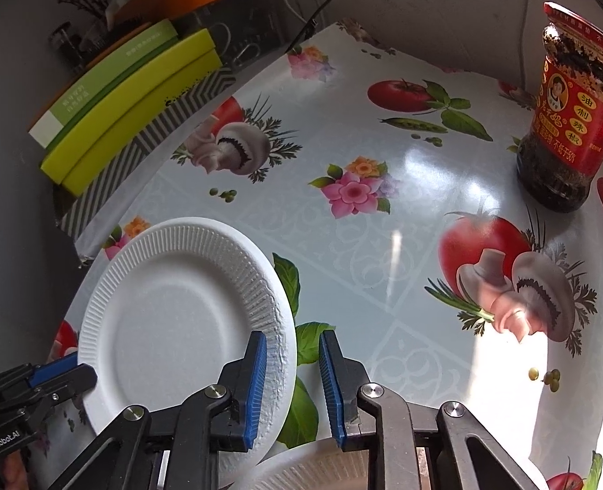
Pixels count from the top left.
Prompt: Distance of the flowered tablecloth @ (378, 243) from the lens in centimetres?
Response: 15.0

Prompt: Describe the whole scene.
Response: A black gripper with blue-lined fingers reaches over a table covered in a shiny cloth printed with flowers, tomatoes and mushrooms. White plates sit near the gripper, and a glass jar of dark contents stands at the upper right. Green and yellow-green boxes are stacked at the upper left, and sunlight falls across part of the table.

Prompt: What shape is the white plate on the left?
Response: The plate is round, with a ridged rim.

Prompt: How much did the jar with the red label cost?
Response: Can't tell from the photo.

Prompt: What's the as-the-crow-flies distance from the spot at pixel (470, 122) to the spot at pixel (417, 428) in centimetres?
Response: 23.5

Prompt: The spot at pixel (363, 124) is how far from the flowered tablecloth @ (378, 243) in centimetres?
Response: 11.8

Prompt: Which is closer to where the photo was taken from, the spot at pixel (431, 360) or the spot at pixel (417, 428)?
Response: spot at pixel (417, 428)

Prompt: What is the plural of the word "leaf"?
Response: The plural of "leaf" is "leaves".

